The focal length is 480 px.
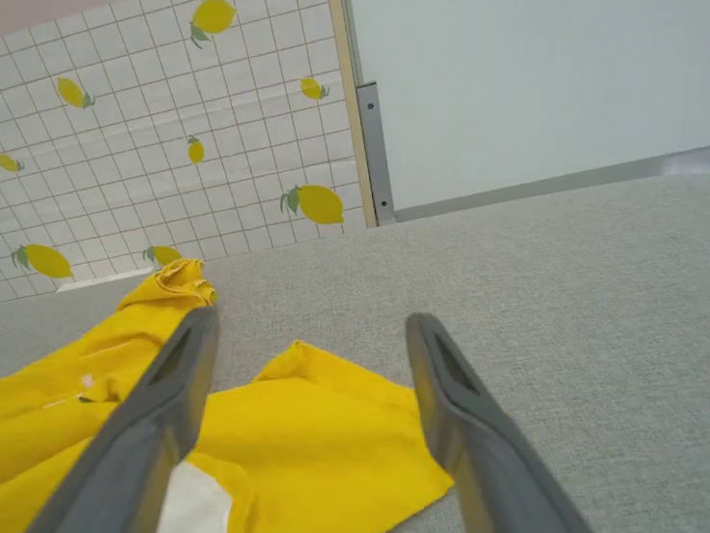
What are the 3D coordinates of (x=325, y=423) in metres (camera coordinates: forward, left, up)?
(0.209, 0.013, -0.069)

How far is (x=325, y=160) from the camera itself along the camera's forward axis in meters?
0.863

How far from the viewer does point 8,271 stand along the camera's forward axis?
912 millimetres

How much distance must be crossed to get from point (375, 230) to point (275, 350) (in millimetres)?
172

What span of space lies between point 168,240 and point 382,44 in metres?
0.563

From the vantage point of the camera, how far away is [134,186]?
852mm

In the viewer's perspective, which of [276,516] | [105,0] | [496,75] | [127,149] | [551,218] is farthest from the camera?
[496,75]

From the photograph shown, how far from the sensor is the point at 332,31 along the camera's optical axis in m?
0.764

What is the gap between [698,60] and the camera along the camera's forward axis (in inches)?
40.03

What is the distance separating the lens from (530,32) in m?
0.957

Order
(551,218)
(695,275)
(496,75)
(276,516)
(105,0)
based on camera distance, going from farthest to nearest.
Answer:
(496,75), (105,0), (551,218), (695,275), (276,516)

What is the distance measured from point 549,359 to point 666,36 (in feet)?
3.324

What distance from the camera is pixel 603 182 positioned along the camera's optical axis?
1.103 metres

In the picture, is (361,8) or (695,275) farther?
(361,8)

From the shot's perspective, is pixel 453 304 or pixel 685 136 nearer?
pixel 453 304

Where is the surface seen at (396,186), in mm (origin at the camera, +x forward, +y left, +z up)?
(1081, -89, 177)

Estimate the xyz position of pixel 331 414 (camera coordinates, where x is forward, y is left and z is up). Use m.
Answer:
(0.214, 0.011, -0.067)

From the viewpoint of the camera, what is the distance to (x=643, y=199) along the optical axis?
0.402m

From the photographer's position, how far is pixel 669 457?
7.82 inches

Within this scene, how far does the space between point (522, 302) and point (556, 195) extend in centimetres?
17.4

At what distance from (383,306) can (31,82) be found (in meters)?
0.791

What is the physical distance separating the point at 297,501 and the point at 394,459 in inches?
1.73

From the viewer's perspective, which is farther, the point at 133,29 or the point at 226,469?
the point at 133,29
